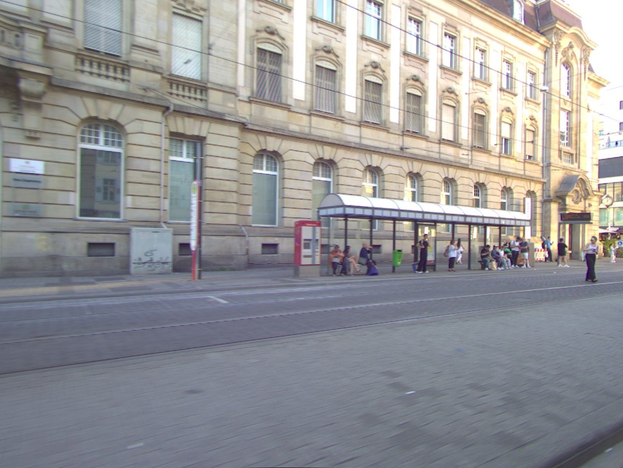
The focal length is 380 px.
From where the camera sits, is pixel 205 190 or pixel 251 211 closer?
pixel 205 190

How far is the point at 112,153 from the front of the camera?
17327 millimetres

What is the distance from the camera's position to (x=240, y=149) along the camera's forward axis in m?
17.6

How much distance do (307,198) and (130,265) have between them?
932 centimetres

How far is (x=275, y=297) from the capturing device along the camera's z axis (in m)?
9.00

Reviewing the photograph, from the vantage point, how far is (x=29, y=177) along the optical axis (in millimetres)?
12156

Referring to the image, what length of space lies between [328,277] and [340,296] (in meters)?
3.46

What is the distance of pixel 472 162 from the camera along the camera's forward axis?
27.1 metres

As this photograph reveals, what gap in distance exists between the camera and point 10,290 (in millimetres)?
8271

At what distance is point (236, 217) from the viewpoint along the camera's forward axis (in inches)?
667

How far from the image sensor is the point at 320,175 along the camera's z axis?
20614mm

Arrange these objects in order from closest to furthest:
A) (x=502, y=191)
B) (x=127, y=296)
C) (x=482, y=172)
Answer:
(x=127, y=296), (x=482, y=172), (x=502, y=191)

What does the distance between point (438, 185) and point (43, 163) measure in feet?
71.4

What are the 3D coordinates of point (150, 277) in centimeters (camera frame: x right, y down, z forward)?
(-502, 130, 1168)

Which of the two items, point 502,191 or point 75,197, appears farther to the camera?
point 502,191

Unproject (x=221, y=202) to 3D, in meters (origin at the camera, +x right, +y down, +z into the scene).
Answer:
(-3.88, -1.28, 16.31)

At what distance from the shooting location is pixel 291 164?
19067mm

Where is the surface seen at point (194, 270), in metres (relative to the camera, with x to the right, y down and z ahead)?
(-3.95, 1.16, 12.64)

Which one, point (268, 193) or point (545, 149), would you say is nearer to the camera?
point (268, 193)

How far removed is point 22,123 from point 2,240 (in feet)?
12.1

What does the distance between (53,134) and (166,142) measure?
3871mm

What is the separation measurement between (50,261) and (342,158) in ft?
46.7

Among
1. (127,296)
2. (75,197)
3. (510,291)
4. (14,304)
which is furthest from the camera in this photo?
(75,197)
